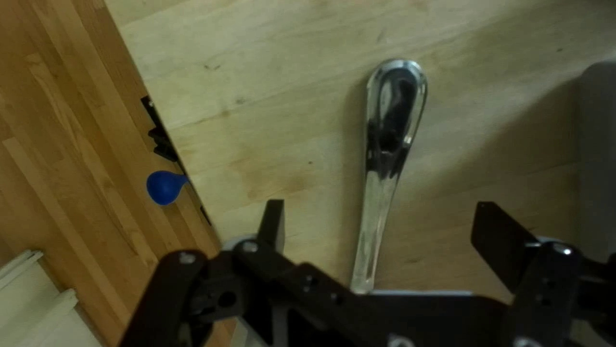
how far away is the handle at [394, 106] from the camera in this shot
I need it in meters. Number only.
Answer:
0.148
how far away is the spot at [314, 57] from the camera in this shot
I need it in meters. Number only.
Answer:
0.148
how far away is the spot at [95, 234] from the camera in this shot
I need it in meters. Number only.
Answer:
1.256
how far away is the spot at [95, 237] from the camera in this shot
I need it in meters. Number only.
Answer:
1.260
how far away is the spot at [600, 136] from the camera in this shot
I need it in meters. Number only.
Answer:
0.132
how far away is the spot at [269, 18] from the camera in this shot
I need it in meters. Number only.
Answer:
0.143
